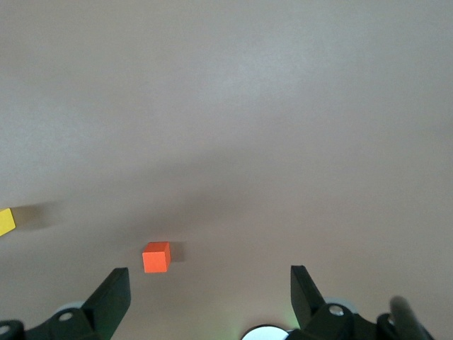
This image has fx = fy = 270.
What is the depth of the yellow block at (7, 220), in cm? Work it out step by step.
Physical span ≈ 5.2 cm
Edge pixels: (7, 208), (7, 231)
Apparent span = 231 − 208 = 23 px
Depth = focal length × physical span ÷ apparent span = 270 × 5.2 ÷ 23 = 61.0 cm
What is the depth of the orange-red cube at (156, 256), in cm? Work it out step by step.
Physical span ≈ 6.5 cm
Edge pixels: (156, 242), (156, 272)
Apparent span = 272 − 242 = 30 px
Depth = focal length × physical span ÷ apparent span = 270 × 6.5 ÷ 30 = 58.5 cm
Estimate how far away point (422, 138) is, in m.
0.589
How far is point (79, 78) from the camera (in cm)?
56.3
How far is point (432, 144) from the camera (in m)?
0.592
